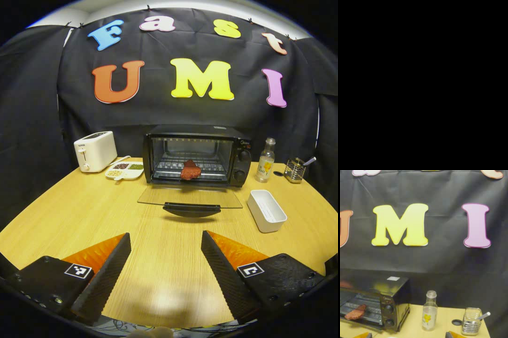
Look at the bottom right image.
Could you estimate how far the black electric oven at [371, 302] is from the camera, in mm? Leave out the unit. 656
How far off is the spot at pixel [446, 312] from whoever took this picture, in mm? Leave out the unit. 710
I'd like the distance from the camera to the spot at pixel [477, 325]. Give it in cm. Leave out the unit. 48.6
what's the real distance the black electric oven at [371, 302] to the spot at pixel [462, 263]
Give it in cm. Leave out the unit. 54.7
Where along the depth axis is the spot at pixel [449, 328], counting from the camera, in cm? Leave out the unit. 55.6
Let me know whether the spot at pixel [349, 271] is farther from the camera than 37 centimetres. yep
